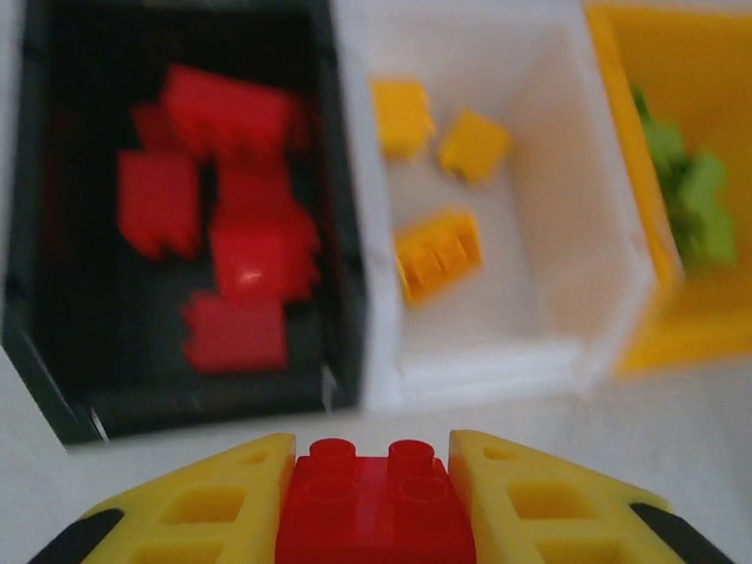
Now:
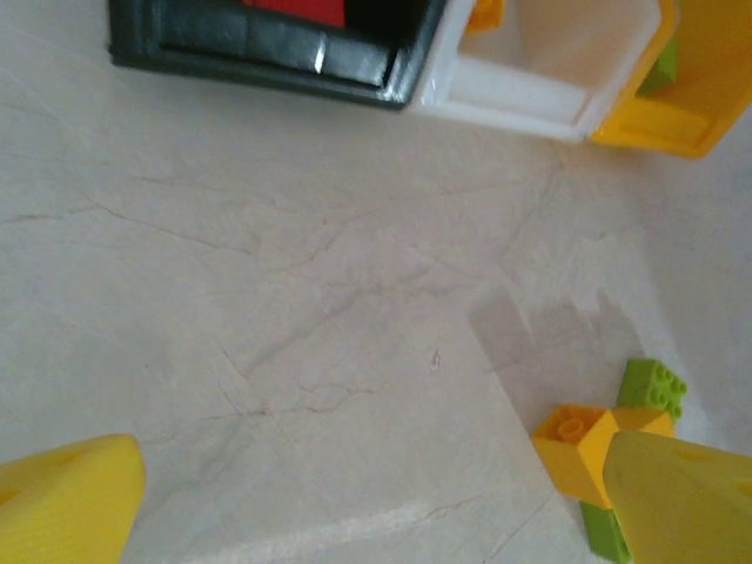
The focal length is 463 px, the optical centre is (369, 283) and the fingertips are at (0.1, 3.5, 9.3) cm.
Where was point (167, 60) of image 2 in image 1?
[121, 442]
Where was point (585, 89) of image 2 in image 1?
[580, 337]
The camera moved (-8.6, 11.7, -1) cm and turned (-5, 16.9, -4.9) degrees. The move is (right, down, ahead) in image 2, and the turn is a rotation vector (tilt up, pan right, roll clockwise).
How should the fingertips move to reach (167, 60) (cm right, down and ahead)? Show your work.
Same point in image 1: (121, 442)
Lens distortion: small
With the camera's turn undone = (121, 442) rotated by (5, -16.9, 4.9) degrees = (-99, 398)
Parallax in y = 398 − 60 = 338 px
Pixels from centre = 398 − 283 = 115 px
Depth = (focal length × move down − pixels from centre × move ahead) / parallax = (463 × 11.7 − 115 × (-1)) / 338 = (5417.1 − (-115)) / 338 = 5532.1 / 338 = 16.4 cm
Right of the camera = (x − centre x) × depth / focal length = (167 − 369) × 16.4 / 463 = -7.2 cm
Down from the camera = (y − centre y) × depth / focal length = (60 − 283) × 16.4 / 463 = -7.9 cm
From the fingertips = (right, down, depth) − fingertips = (-7.2, -7.9, 16.4) − (0.1, 3.5, 9.3) = (-7.3, -11.4, 7.1) cm
Would the fingertips close on that exact spot? no
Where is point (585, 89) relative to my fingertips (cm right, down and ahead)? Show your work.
Same point in image 1: (580, 337)
Lens distortion: small
With the camera's turn undone = (580, 337) rotated by (5, -16.9, 4.9) degrees = (427, 304)
Parallax in y = 304 − 89 = 215 px
Pixels from centre = 304 − 283 = 21 px
Depth = (focal length × move down − pixels from centre × move ahead) / parallax = (463 × 11.7 − 21 × (-1)) / 215 = (5417.1 − (-21)) / 215 = 5438.1 / 215 = 25.3 cm
Right of the camera ≈ 12.0 cm
Down from the camera ≈ -10.7 cm
From the fingertips = (right, down, depth) − fingertips = (12.0, -10.7, 25.3) − (0.1, 3.5, 9.3) = (11.9, -14.2, 16.0) cm
Would the fingertips close on that exact spot? no
